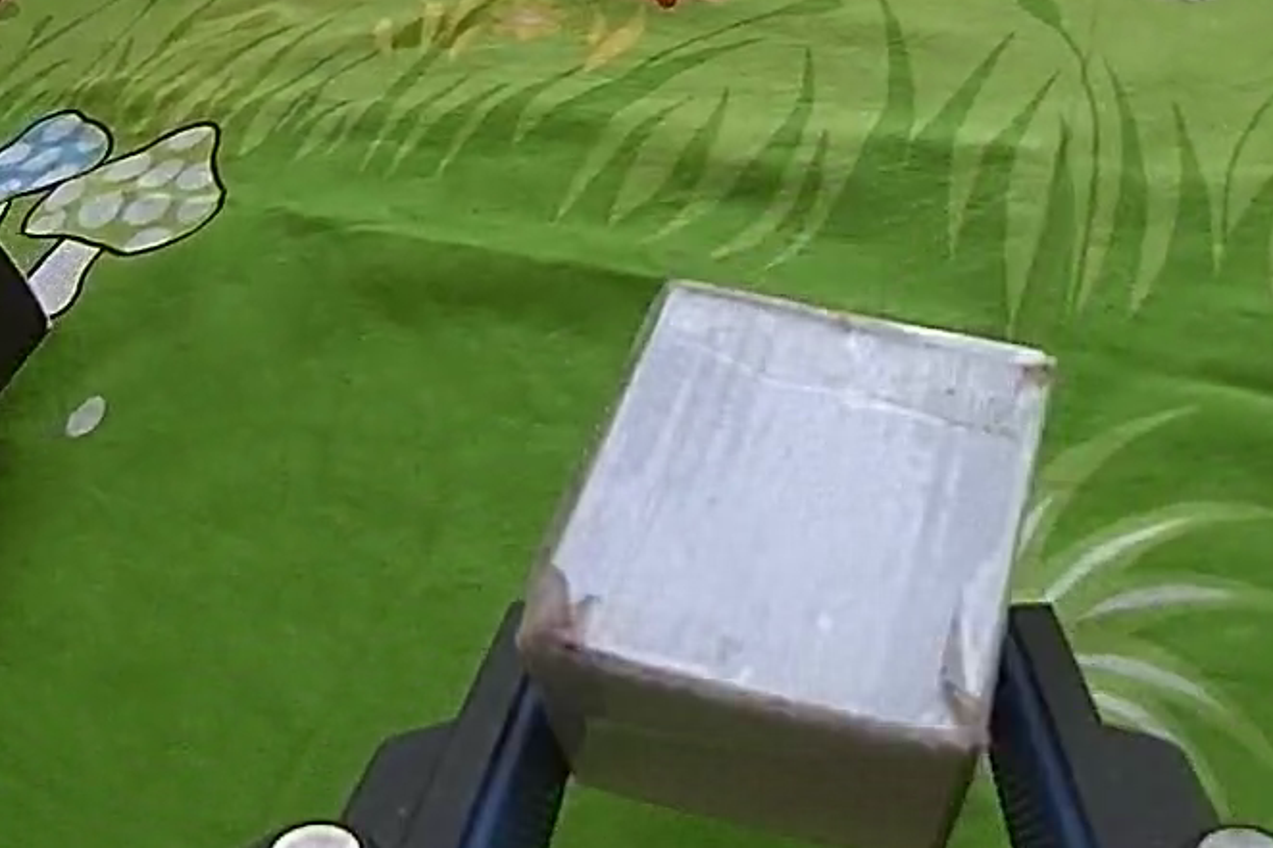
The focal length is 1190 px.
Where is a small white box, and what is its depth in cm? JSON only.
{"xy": [770, 587], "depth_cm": 9.3}
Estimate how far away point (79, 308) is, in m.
0.214
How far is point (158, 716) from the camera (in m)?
0.157
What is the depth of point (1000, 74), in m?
0.249
